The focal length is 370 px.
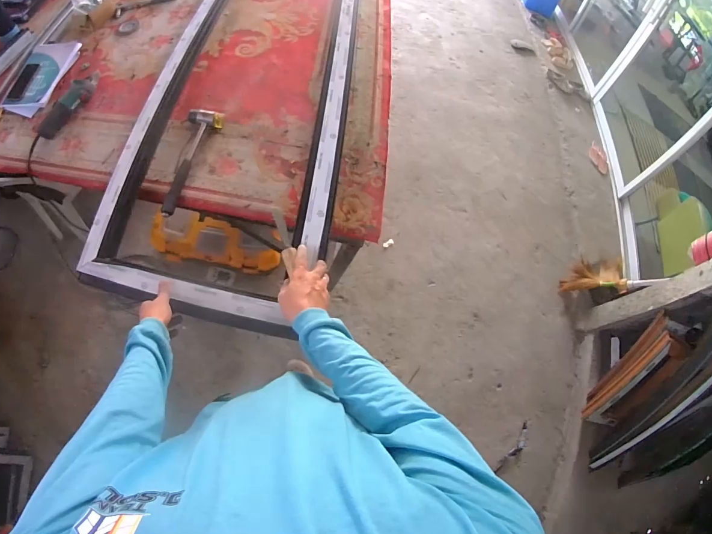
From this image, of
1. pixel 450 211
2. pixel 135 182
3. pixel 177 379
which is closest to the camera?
pixel 135 182

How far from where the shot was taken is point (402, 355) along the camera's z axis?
4.836ft

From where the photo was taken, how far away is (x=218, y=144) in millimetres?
789

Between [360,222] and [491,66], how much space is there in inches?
79.95

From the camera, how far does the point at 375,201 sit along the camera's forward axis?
2.693 feet

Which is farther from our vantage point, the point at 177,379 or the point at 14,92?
the point at 177,379

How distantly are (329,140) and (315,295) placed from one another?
369 mm

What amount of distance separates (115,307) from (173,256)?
15.66 inches

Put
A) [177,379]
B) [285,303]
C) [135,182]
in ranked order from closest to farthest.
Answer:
[285,303] → [135,182] → [177,379]

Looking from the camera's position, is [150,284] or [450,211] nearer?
[150,284]

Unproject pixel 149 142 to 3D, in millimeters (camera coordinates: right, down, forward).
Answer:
(-475, -290, 726)

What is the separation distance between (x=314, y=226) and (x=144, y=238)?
2.757 feet

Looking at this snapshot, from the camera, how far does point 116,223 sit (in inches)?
25.89

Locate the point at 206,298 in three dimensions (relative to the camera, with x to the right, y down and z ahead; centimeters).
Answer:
(-27.5, 6.2, 64.7)

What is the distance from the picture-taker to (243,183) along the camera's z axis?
0.779 metres

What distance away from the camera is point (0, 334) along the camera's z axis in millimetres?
1037

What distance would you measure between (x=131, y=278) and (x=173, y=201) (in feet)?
0.650

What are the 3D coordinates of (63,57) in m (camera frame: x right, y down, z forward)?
(-0.885, -0.655, 0.738)

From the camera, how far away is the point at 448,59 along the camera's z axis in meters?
2.069

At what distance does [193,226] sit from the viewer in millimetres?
1197

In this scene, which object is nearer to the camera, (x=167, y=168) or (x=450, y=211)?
(x=167, y=168)

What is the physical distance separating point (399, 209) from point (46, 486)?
1590 mm

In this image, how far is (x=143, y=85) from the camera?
802 mm
